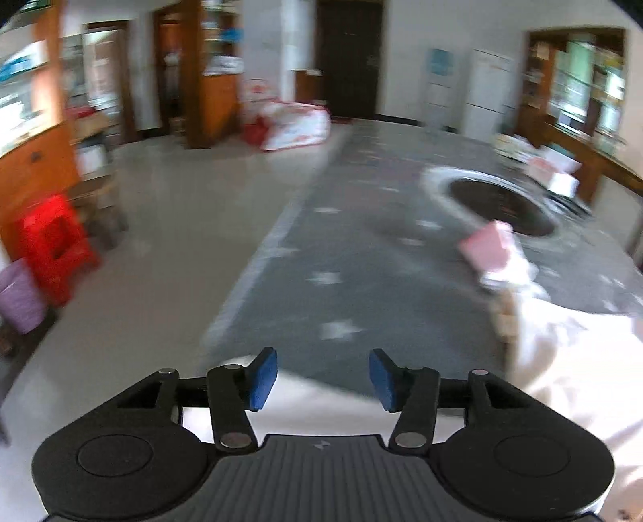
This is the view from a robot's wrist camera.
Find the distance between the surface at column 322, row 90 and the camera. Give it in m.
3.746 meters
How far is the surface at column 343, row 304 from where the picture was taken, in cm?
26.4 centimeters
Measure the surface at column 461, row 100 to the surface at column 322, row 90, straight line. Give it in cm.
201.1 centimeters
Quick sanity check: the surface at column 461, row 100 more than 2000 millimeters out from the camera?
yes
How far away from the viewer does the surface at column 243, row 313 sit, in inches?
9.9 inches
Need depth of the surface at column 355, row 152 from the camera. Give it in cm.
61.0 centimeters
